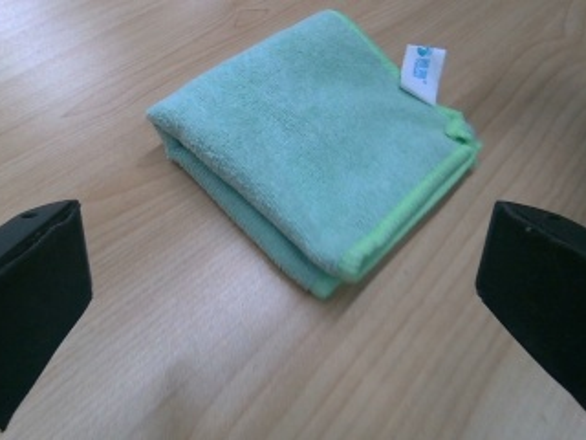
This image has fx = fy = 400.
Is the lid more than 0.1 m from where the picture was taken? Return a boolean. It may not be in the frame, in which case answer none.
none
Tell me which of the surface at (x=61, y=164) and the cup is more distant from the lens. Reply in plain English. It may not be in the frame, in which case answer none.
none
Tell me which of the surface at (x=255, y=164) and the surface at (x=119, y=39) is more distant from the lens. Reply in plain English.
When the surface at (x=255, y=164) and the surface at (x=119, y=39) are compared by camera distance, the farther is the surface at (x=119, y=39).
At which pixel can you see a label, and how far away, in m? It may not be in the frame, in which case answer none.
(x=422, y=76), 0.220 m
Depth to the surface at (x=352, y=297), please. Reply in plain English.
The photo places the surface at (x=352, y=297) at a depth of 0.173 m.
